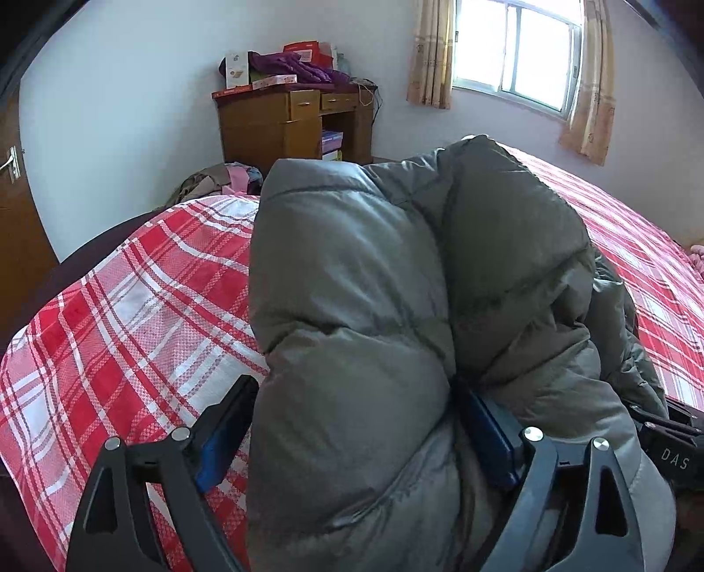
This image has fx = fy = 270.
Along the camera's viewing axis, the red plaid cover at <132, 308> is 17.7 cm out.
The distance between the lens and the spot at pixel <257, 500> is 6.8 cm.
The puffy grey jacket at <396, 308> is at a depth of 9.9 cm.
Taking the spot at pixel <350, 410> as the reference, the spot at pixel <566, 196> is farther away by 42.3 cm.
